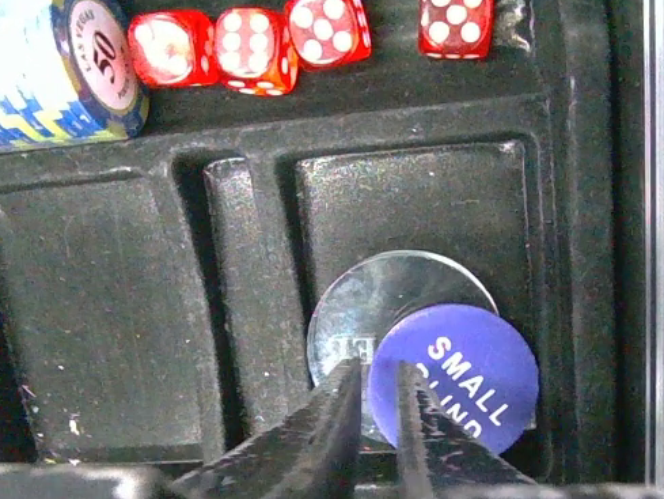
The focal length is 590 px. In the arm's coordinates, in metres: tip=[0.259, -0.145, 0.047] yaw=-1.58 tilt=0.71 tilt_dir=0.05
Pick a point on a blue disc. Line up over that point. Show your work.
Blue disc: pixel (470, 354)
Where the gripper would land: (379, 373)
Error right in the picture ≈ 0.023 m
Error up in the picture ≈ 0.005 m
Picture right, in the arm's axes = (cos(yaw), sin(yaw)) = (cos(-1.58), sin(-1.58)) = (-0.009, -1.000)
Picture up, in the arm's axes = (-sin(yaw), cos(yaw)) = (1.000, -0.009)
Move = error right · picture right + error up · picture up = 0.023 · (-0.009, -1.000) + 0.005 · (1.000, -0.009) = (0.005, -0.023) m
Goal = tip + move = (0.259, -0.145) + (0.005, -0.023) = (0.264, -0.168) m
Length of the move = √(0.005² + (-0.023)²) = 0.024 m
Lined up before moving (within 0.02 m)? 0.024 ≥ 0.02, so no
